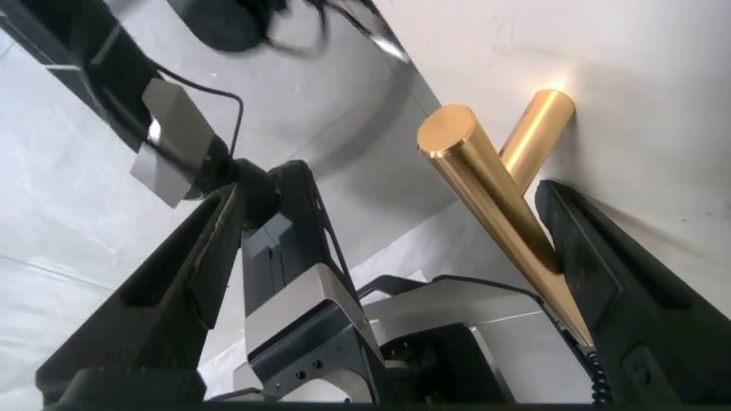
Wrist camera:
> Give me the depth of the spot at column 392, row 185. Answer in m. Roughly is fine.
0.84m.
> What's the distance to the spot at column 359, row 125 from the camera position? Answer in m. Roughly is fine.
0.70m.
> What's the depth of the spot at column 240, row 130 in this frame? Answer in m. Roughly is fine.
0.68m.
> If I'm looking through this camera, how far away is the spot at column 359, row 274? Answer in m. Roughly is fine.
1.07m.
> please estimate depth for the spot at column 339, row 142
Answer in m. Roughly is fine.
0.72m.
